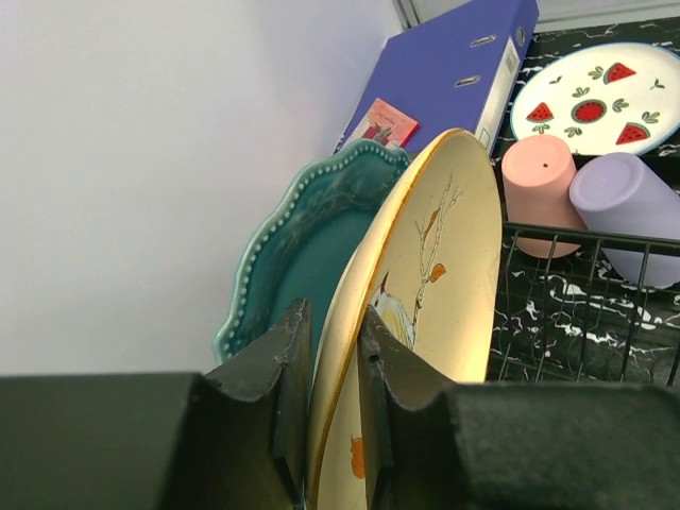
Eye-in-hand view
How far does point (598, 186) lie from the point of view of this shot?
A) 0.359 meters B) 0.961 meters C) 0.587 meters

A

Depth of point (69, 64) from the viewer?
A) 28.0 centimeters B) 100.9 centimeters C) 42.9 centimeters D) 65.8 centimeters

C

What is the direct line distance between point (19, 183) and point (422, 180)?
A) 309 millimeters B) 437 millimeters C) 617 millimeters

B

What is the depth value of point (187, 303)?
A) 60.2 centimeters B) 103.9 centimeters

A

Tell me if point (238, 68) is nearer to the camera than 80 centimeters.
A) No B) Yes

B

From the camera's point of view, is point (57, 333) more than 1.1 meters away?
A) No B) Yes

A

